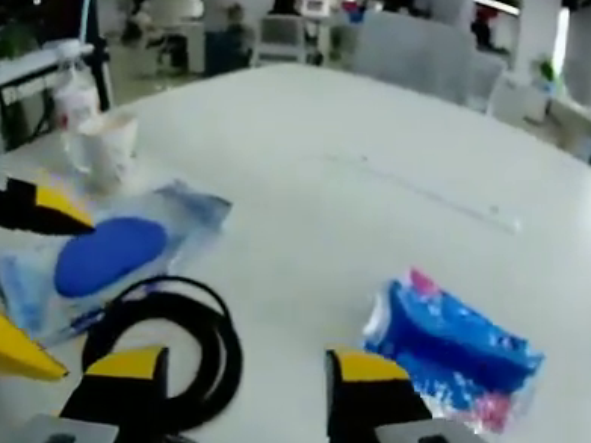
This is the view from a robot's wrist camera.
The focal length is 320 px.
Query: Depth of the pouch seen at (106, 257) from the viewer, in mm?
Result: about 232 millimetres
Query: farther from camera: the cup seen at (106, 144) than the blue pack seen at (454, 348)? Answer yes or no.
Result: yes
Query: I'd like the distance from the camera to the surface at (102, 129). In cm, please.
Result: about 31.7 centimetres
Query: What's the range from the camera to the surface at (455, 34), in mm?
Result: about 918 millimetres
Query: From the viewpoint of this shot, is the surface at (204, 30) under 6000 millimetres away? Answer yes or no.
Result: yes
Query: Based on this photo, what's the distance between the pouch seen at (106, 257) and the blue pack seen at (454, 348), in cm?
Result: about 27.2 centimetres
